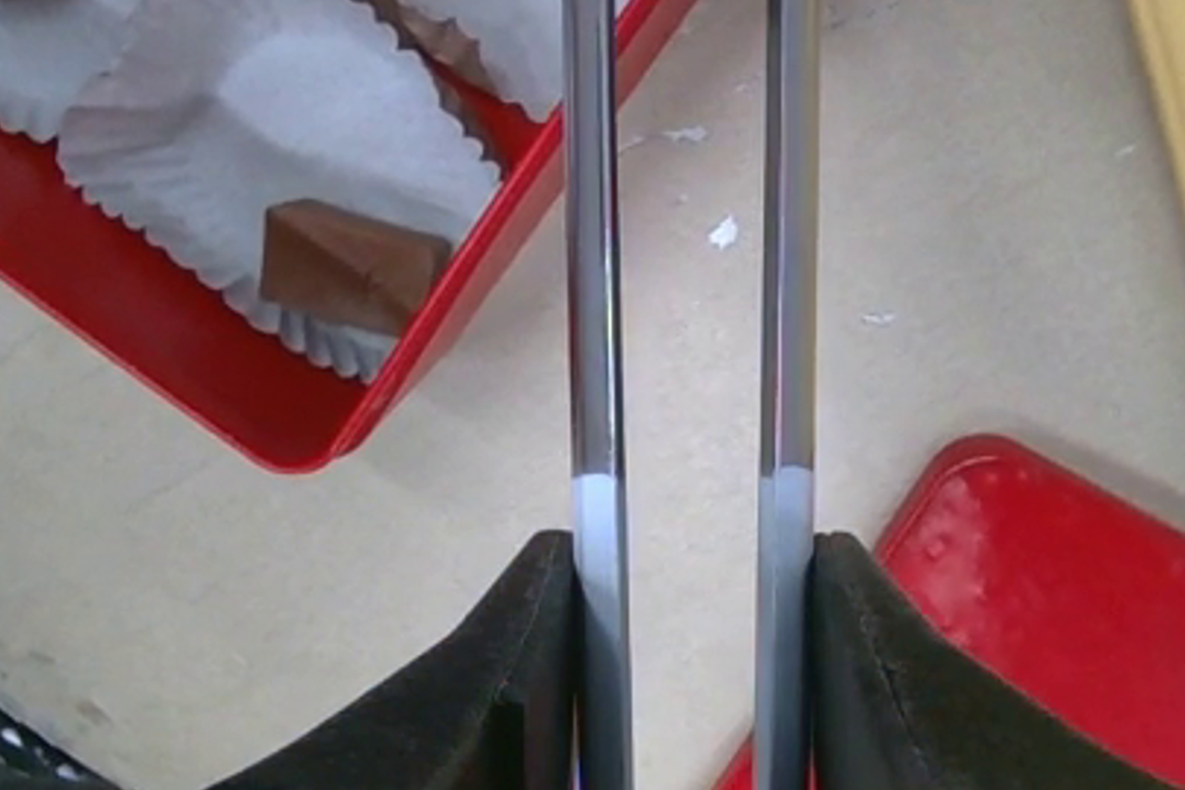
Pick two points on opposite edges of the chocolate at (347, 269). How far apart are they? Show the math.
True size ≈ 2.3 cm
Edges: (331, 324), (364, 217)
Size in pixels = √((364 − 331)² + (324 − 217)²) = 112 px
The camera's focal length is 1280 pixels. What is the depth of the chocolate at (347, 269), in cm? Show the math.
Distance = focal length × true size ÷ size in pixels = 1280 × 2.3 ÷ 112 = 26.3 cm
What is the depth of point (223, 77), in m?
0.251
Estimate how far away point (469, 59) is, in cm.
24.0
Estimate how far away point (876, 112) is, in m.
0.253
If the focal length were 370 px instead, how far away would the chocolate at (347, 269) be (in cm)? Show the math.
Distance = focal length × true size ÷ size in pixels = 370 × 2.3 ÷ 112 = 7.6 cm
